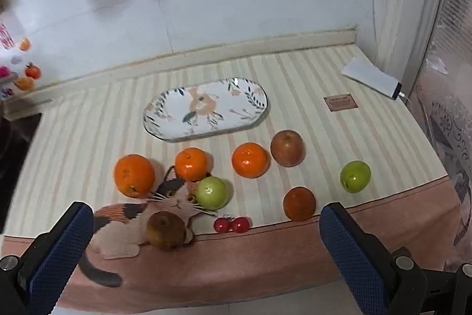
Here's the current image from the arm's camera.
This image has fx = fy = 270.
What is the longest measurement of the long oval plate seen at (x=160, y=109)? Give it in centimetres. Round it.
roughly 28 centimetres
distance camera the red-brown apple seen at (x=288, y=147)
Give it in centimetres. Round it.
roughly 46 centimetres
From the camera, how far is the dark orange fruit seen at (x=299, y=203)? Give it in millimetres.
roughly 395 millimetres
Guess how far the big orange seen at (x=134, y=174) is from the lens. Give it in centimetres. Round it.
roughly 46 centimetres
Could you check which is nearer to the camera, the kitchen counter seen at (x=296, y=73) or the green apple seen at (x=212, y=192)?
the green apple
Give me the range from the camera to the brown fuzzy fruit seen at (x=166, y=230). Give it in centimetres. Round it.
roughly 39 centimetres
